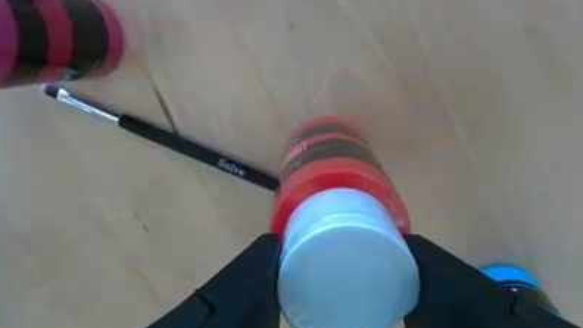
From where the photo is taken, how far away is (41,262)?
8.91 inches

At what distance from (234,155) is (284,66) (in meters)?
0.04

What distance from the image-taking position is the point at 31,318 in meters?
0.23

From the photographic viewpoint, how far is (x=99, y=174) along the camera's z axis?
0.21 metres

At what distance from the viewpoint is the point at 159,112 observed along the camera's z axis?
201 mm

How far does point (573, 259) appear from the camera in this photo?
188mm

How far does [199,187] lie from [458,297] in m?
0.15

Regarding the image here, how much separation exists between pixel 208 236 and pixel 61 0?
0.354 feet

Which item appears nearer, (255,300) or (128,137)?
(255,300)

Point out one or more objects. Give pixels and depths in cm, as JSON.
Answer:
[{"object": "thin brush", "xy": [165, 144], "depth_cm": 19.9}, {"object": "red bottle", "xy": [326, 171], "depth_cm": 11.3}]

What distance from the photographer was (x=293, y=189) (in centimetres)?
11.4

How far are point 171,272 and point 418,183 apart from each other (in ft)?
0.38

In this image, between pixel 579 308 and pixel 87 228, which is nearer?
pixel 579 308

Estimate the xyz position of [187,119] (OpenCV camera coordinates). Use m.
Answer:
(-0.043, -0.018, 0.200)

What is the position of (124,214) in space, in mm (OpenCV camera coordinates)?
(-75, 23, 214)

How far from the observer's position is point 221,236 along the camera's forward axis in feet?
0.69

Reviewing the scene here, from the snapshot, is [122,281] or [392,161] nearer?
[392,161]

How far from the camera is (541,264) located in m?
0.19
